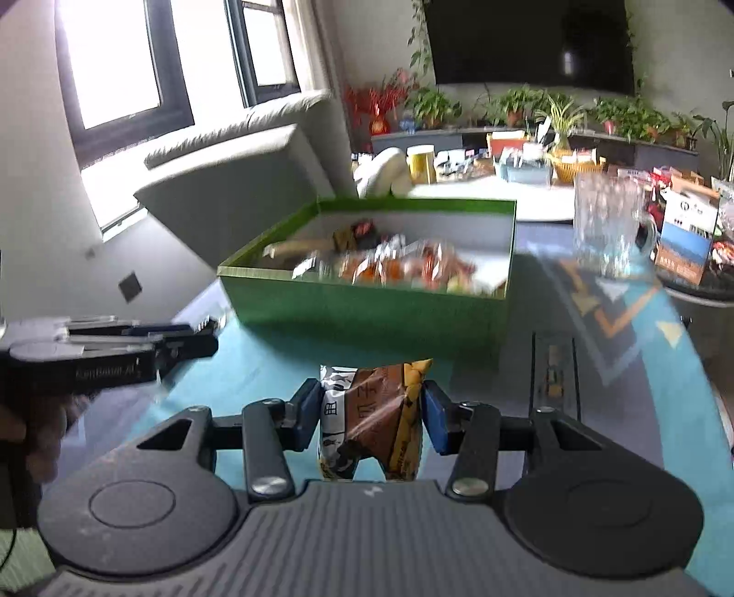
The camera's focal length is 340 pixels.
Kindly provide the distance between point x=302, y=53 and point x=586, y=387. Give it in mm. 2581 mm
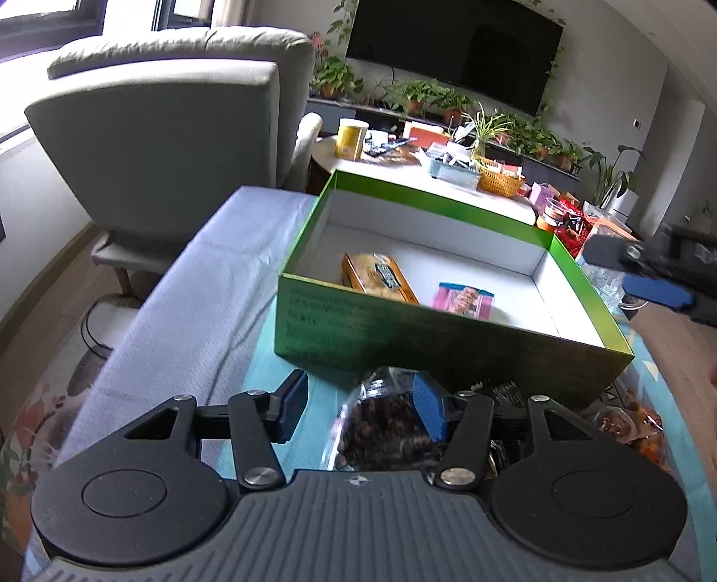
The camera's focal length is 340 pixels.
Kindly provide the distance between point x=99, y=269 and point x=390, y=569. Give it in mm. 1299 mm
